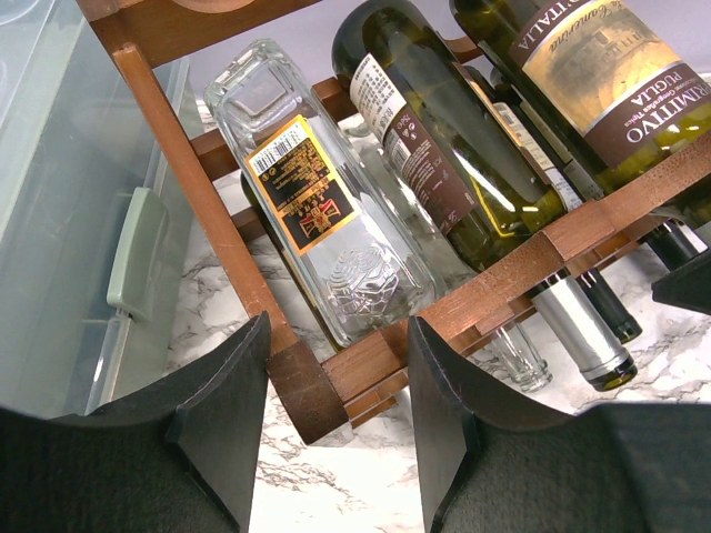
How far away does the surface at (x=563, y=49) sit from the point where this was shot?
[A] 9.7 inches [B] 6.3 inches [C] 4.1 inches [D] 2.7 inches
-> A
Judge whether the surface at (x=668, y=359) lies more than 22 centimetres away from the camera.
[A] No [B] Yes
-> B
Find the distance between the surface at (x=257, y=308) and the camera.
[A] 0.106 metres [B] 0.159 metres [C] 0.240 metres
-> B
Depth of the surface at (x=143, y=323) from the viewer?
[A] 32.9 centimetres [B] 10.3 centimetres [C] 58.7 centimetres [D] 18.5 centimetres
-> A
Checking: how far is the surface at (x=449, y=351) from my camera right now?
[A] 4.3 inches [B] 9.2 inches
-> A
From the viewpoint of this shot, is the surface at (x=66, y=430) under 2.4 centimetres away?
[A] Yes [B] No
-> B
